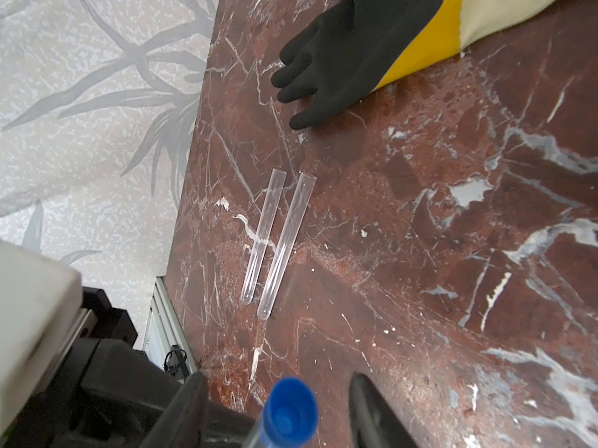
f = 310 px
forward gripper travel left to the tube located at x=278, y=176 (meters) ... 0.256
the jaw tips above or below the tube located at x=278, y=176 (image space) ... below
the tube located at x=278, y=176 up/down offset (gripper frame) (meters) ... 0.037 down
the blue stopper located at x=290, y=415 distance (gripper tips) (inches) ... 0.3
